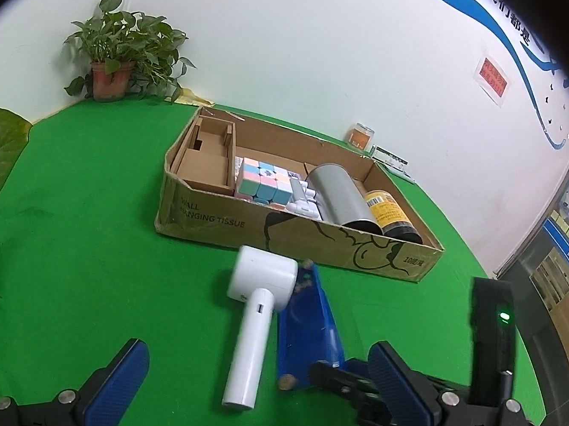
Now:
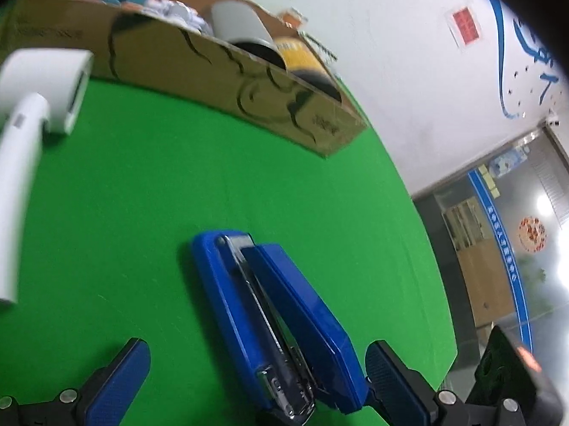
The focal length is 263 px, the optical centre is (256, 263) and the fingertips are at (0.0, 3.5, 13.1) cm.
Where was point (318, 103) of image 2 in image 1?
[407, 249]
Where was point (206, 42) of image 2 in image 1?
[331, 227]
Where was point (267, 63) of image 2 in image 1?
[370, 233]
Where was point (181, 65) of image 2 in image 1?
[314, 242]
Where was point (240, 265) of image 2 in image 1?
[370, 373]
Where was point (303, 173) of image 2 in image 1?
[403, 302]
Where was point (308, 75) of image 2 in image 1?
[397, 229]
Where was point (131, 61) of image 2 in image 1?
[281, 243]
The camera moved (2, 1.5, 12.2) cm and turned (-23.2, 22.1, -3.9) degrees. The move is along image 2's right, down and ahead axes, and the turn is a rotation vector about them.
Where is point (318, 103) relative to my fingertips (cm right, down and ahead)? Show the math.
Match in image 1: (407, 249)
Lens distortion: too large to triangulate
Depth by eye ≈ 23.3 cm
Right of the camera ≈ 6.4 cm
Down from the camera ≈ -16.7 cm
From the fingertips = (right, down, depth) - fingertips = (6.4, -16.7, 23.3) - (0.0, 3.5, 13.1) = (6.4, -20.2, 10.2) cm
Would the fingertips close on that exact spot? no
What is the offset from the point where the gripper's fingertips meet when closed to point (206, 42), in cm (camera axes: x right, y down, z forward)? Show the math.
Match in image 1: (331, 227)
Lens distortion: too large to triangulate
Depth by eye ≈ 14.7 cm
Right of the camera ≈ -3.9 cm
Down from the camera ≈ -17.1 cm
From the fingertips = (right, down, depth) - fingertips = (-3.9, -17.1, 14.7) - (0.0, 3.5, 13.1) = (-3.9, -20.6, 1.6) cm
Would the fingertips close on that exact spot? no
